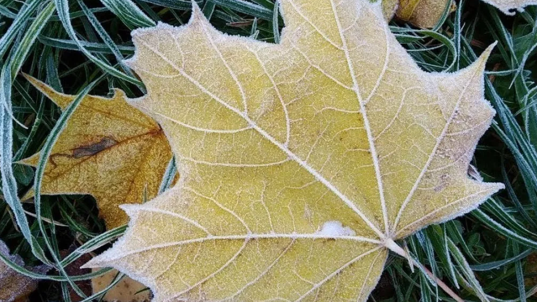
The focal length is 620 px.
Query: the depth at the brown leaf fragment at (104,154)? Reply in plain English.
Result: The camera sees the brown leaf fragment at (104,154) at a depth of 22.9 centimeters.
